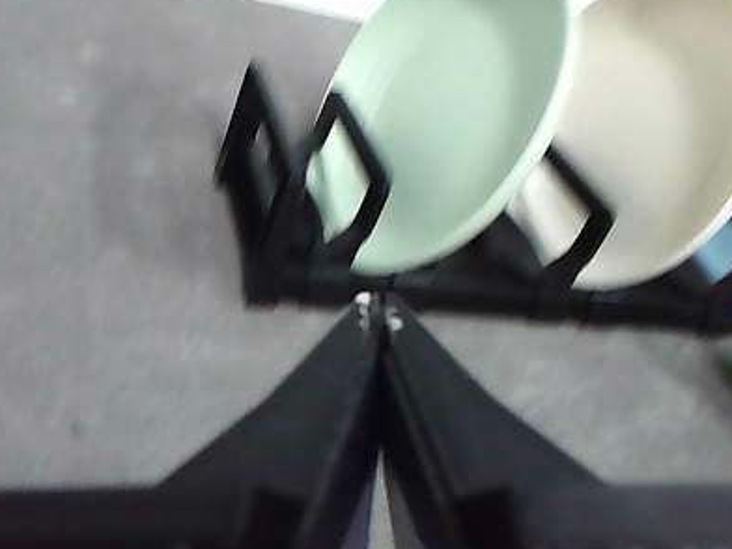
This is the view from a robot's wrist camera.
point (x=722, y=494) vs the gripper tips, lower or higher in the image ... lower
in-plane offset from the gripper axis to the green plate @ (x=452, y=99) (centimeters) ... right: 4.3, down: 7.0
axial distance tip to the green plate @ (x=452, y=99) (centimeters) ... 35.2
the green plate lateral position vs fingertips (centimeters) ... right: 4.3
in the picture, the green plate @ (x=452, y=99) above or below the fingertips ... above
